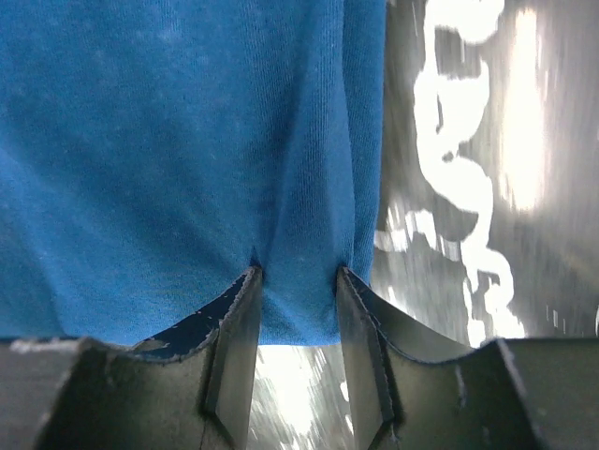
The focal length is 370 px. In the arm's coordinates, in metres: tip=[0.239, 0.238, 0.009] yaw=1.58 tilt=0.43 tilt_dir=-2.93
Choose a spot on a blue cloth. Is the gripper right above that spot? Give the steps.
Blue cloth: pixel (190, 141)
Spot straight below the gripper: (298, 276)
Offset right in the image ≈ -0.036 m
Offset up in the image ≈ 0.055 m
Image right, in the arm's axes = (cos(yaw), sin(yaw)) = (cos(1.58), sin(1.58)) = (-0.009, 1.000)
Image up, in the arm's axes = (-sin(yaw), cos(yaw)) = (-1.000, -0.009)
Move = offset right × image right + offset up × image up = -0.036 × (-0.009, 1.000) + 0.055 × (-1.000, -0.009) = (-0.055, -0.036) m
New position = tip + move = (0.239, 0.238) + (-0.055, -0.036) = (0.184, 0.202) m
Length of the move = √((-0.055)² + (-0.036)²) = 0.066 m
Lined up (within 0.02 m)? 0.066 ≥ 0.02, so no
